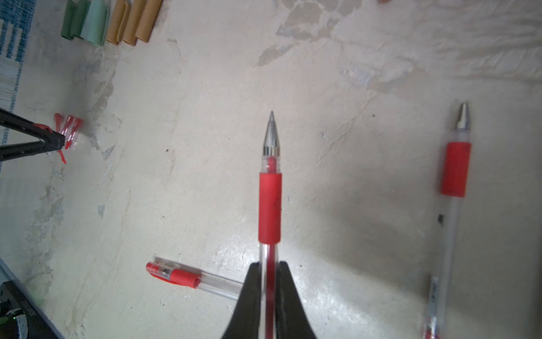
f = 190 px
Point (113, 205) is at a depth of 0.242 m.
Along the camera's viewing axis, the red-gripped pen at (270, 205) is 0.081 m out.
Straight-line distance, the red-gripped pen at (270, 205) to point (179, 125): 0.170 m.
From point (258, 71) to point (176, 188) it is 0.138 m.
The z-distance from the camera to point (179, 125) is 0.208 m.
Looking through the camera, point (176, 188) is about 0.202 m away.
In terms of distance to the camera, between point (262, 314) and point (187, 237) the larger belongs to point (187, 237).
